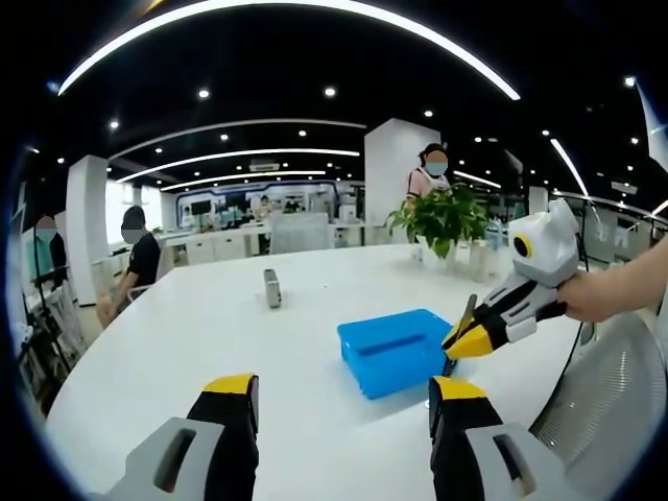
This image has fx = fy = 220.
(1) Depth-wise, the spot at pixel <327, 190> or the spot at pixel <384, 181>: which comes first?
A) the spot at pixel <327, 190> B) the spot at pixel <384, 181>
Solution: B
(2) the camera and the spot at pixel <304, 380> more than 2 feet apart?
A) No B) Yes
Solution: A
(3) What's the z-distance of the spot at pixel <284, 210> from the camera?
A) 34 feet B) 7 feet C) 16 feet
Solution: C
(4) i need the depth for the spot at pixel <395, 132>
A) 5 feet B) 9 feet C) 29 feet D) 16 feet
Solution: B
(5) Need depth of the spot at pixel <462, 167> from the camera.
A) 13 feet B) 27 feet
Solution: A
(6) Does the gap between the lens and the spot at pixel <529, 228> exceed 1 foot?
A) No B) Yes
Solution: A
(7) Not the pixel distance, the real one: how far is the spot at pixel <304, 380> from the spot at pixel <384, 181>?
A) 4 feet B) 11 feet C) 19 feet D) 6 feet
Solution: B
